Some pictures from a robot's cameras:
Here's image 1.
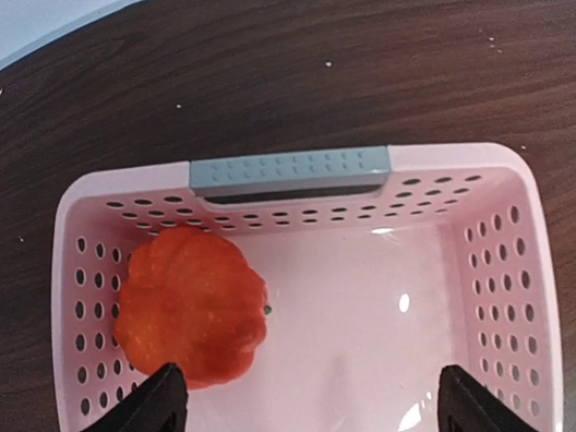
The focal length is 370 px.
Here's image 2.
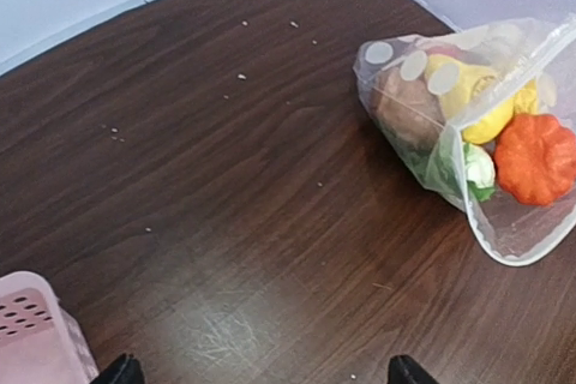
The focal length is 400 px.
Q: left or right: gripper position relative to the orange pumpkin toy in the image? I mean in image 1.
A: right
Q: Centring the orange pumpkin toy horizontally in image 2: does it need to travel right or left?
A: left
